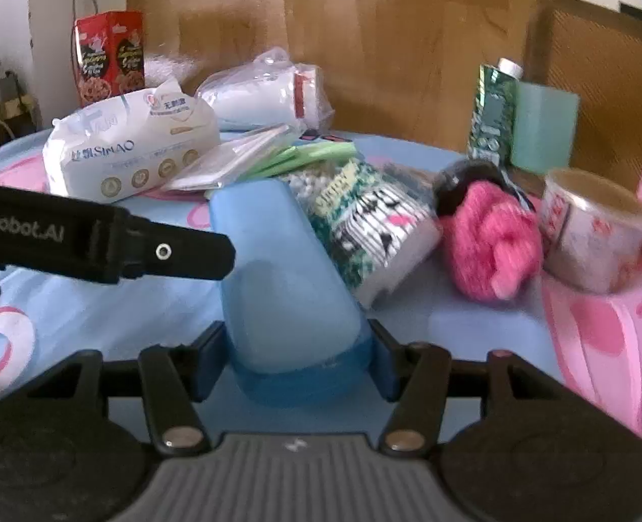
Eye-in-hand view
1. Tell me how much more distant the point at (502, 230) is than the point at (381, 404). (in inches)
1 inch
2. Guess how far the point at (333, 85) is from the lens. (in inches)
19 inches
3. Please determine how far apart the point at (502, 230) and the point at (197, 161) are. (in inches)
10 inches
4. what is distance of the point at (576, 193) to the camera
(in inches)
7 inches
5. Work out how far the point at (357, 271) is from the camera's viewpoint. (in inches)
7 inches
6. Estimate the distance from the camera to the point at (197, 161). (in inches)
12 inches
